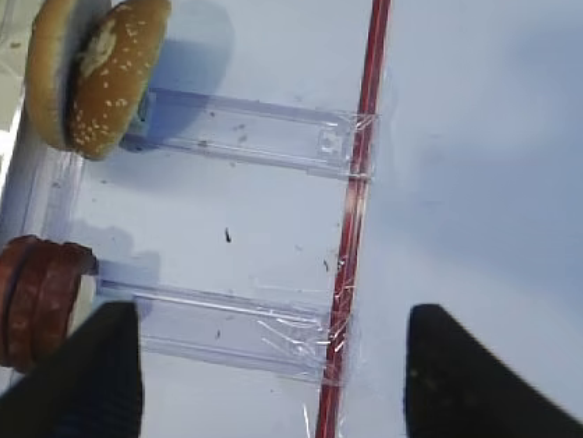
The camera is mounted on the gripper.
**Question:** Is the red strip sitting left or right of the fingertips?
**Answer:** right

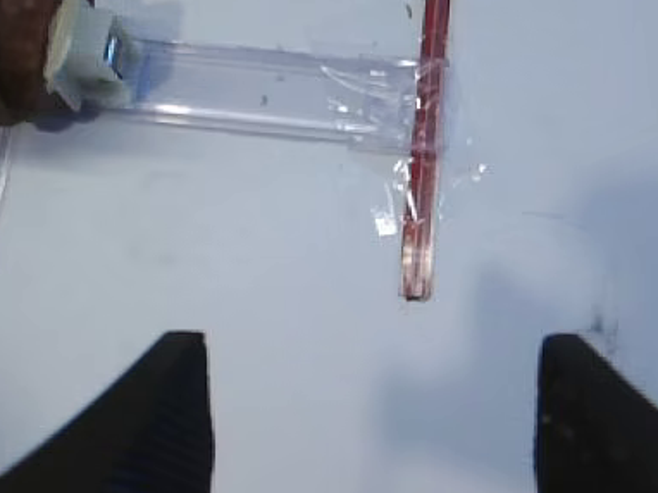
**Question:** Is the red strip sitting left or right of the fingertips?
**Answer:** right

